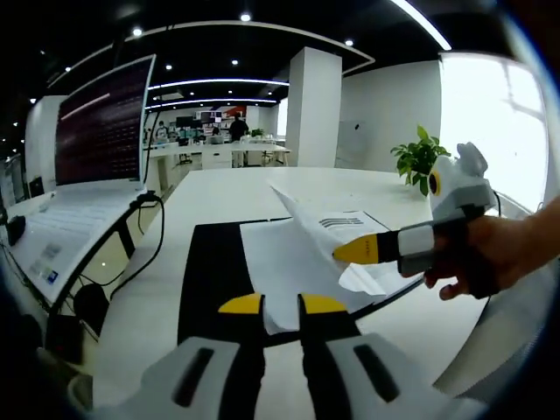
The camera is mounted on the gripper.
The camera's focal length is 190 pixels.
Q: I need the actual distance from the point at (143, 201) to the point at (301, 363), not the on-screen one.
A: roughly 31.4 cm
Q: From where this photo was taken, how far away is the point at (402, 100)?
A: 208.7 cm, roughly.
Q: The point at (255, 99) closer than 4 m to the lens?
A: no
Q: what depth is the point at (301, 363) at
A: About 15.1 cm.
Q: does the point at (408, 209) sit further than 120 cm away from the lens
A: no
